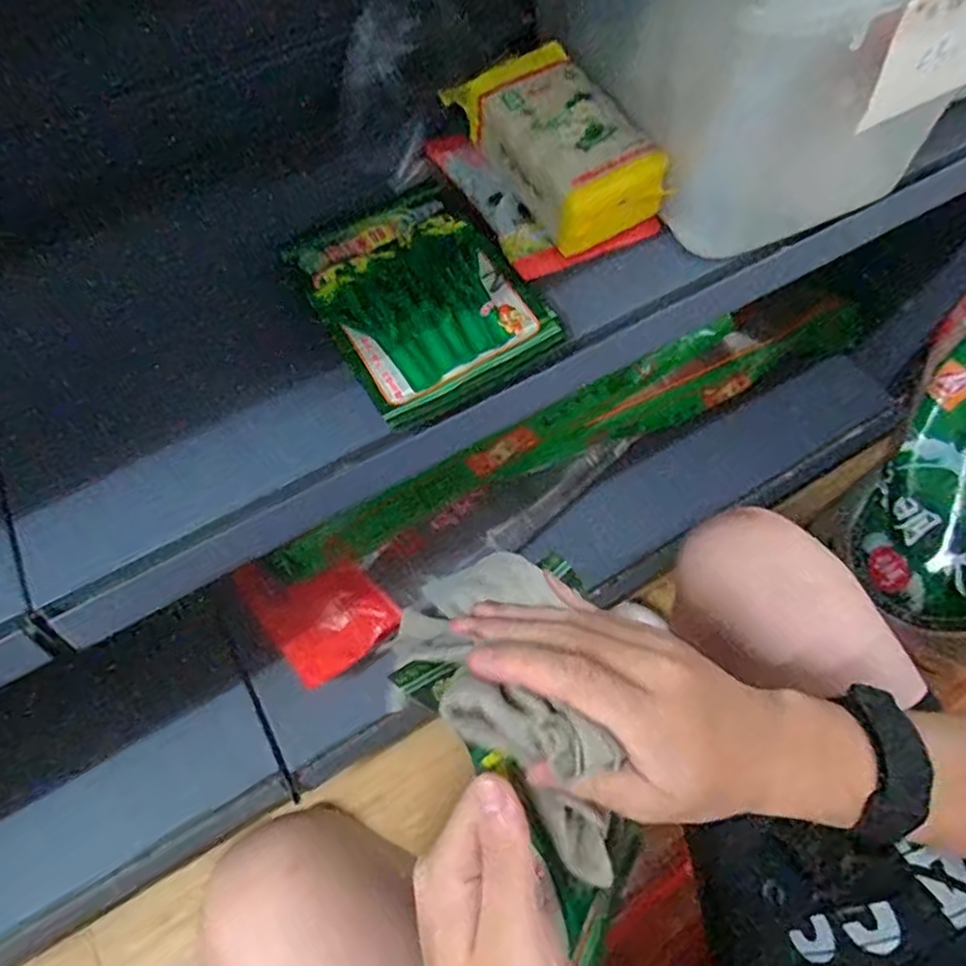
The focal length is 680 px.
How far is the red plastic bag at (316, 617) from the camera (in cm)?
73.7
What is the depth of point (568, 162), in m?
0.46
